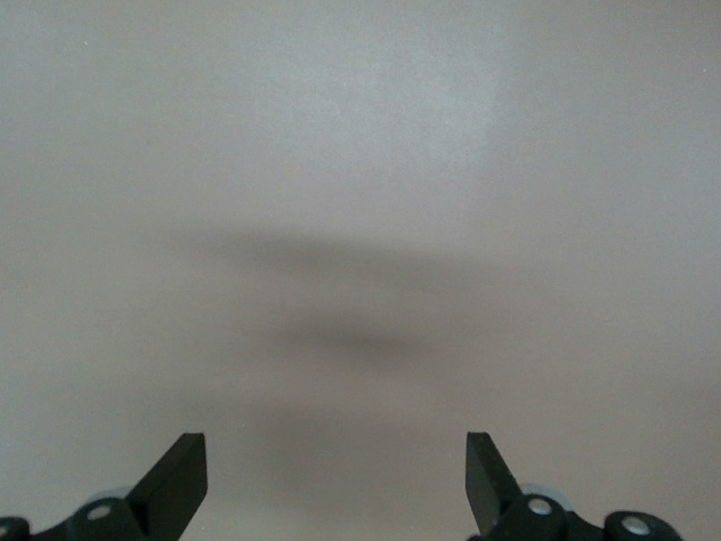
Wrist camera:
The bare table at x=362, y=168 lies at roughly 17 inches from the camera.
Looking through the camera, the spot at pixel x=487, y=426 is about 19 inches away.
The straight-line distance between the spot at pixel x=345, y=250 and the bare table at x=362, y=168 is 3 inches.
